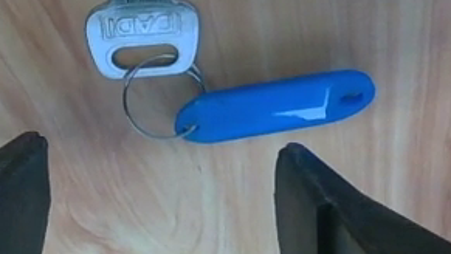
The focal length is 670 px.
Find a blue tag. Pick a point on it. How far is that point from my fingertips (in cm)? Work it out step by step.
Where the fingertips would meet: at (158, 154), depth ~ 14.9 cm
Blue tag: at (304, 101), depth ~ 15.8 cm
Forward = object depth - fingertip depth = 15.8 - 14.9 = 0.9 cm
Right of the fingertips ~ 3.4 cm
Down from the fingertips ~ -1.1 cm
Total distance = sqrt(forward**2 + right**2 + down**2) = sqrt(0.9**2 + 3.4**2 + (-1.1)**2) = 3.7 cm
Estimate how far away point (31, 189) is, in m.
0.136
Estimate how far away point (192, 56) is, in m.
0.152
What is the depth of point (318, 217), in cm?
9.7
